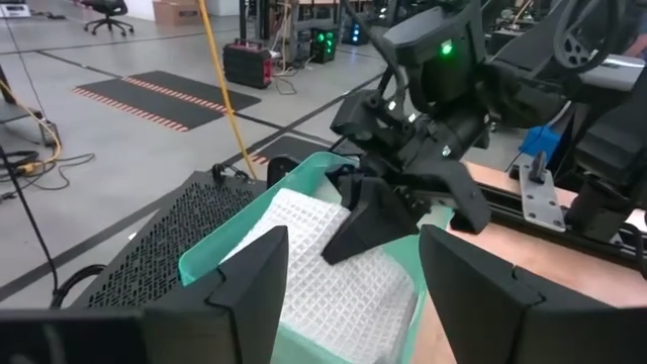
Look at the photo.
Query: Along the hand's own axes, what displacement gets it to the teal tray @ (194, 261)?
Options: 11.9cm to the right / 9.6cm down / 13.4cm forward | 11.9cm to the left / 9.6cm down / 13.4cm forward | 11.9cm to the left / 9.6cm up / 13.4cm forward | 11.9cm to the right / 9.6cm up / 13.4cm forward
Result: 11.9cm to the left / 9.6cm down / 13.4cm forward
